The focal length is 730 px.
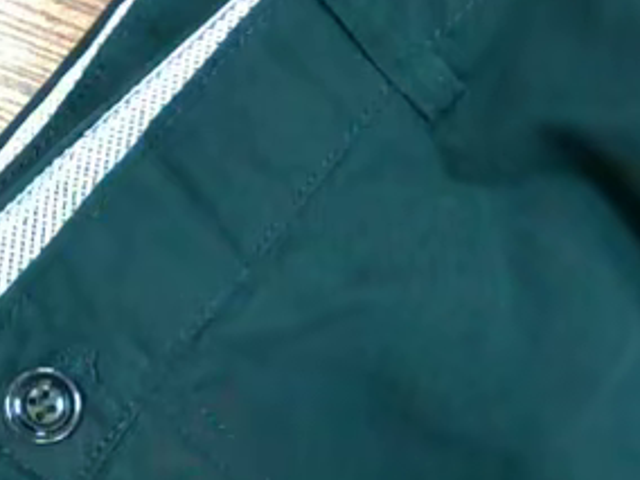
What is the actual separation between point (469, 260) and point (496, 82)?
0.043 metres

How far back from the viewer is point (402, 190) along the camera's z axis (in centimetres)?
18.2

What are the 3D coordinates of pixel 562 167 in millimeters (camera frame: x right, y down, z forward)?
(58, -17, 189)

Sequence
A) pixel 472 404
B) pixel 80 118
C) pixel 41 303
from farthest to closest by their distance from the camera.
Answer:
1. pixel 472 404
2. pixel 80 118
3. pixel 41 303

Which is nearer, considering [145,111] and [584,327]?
[145,111]

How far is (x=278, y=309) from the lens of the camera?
6.69 inches

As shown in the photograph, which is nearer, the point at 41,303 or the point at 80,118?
the point at 41,303

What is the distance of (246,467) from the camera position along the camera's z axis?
168mm

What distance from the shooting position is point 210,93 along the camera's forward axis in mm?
158

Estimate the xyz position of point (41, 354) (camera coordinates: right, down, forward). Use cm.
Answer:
(-5.6, 2.3, 14.1)

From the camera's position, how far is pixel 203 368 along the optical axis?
0.535ft

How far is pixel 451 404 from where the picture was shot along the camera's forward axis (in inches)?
7.38

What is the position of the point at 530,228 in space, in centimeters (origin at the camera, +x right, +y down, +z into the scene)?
(5.2, -0.3, 19.3)

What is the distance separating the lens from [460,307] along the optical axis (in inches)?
7.33

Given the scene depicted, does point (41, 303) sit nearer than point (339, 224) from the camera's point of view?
Yes

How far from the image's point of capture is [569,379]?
0.195 m

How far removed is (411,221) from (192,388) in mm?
66

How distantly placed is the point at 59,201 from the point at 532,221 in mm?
116

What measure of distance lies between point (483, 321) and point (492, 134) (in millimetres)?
46

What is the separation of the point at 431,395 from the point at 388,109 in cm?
7.1

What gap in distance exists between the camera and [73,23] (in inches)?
7.47

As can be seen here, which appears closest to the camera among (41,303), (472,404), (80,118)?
(41,303)

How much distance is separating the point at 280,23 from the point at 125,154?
0.044 meters
